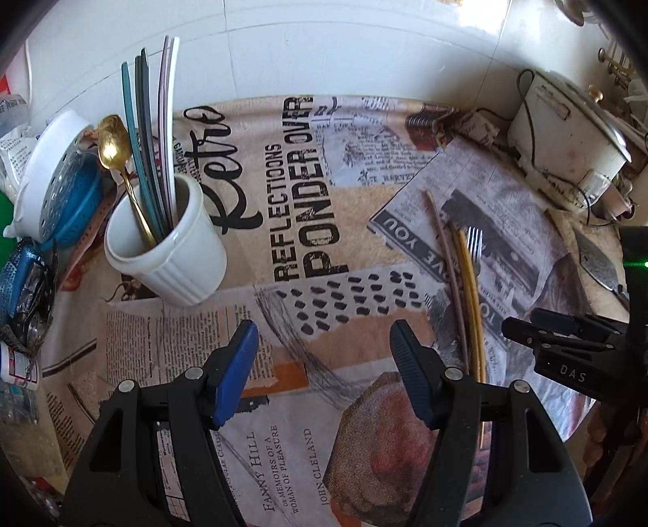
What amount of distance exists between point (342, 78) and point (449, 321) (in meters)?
0.359

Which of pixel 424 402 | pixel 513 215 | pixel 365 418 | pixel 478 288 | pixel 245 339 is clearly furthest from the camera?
pixel 513 215

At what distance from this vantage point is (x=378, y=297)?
0.739 ft

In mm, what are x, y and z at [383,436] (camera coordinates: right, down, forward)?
(49, 146, 166)

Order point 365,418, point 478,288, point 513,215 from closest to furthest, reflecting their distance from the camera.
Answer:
point 365,418, point 478,288, point 513,215

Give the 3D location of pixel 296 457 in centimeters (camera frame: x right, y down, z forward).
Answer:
(-2.3, 15.9, 15.5)

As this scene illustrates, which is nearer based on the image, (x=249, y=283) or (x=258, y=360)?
(x=258, y=360)

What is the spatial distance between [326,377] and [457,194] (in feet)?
0.909

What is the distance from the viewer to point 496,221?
278 mm

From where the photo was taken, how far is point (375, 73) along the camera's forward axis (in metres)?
0.301

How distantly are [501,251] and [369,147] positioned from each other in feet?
0.762

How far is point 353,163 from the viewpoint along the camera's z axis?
31.0 cm

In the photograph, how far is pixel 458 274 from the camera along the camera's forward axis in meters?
0.239

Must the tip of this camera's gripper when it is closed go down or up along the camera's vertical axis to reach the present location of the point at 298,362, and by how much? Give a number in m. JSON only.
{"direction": "down", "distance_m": 0.049}

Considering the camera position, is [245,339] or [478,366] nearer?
[245,339]

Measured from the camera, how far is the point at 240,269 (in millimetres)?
232

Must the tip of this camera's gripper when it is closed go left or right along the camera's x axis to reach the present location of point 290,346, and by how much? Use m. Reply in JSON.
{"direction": "left", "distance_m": 0.028}

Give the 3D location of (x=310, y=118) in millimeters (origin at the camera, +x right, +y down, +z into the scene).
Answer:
(-22, -224, 347)

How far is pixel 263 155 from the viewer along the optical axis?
0.312 meters

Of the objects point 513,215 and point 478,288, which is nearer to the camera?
point 478,288

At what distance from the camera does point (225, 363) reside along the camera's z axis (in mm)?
82

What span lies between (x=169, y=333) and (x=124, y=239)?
0.319ft

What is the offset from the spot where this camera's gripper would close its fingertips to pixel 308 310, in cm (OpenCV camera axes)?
(-1.4, 0.9, 8.6)

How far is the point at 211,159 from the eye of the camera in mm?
309

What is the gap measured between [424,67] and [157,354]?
527 millimetres

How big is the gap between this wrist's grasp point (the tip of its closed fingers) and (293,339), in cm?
8.4

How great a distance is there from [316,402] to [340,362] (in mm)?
40
